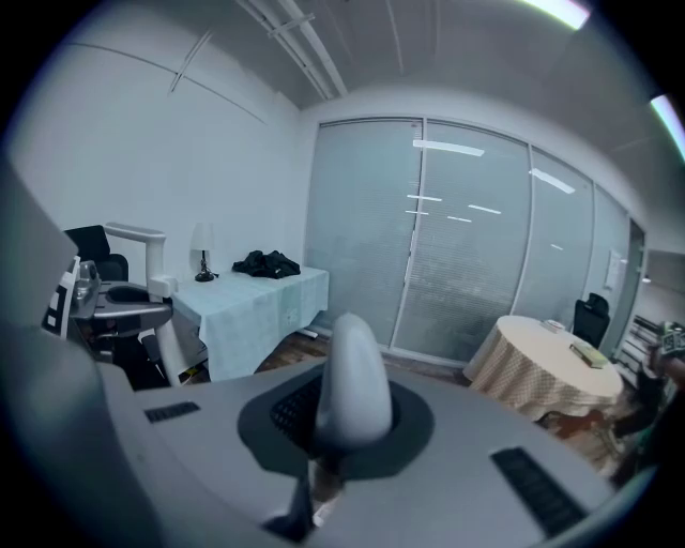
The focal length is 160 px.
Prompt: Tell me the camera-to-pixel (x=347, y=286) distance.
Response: 1.65 metres

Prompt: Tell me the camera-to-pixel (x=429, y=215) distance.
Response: 1.27 metres

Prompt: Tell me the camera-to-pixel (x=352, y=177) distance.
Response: 1.43 metres

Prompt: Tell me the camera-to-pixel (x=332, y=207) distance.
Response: 1.56 metres

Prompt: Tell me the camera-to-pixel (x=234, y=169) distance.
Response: 1.02 metres

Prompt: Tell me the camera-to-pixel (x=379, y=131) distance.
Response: 1.25 metres

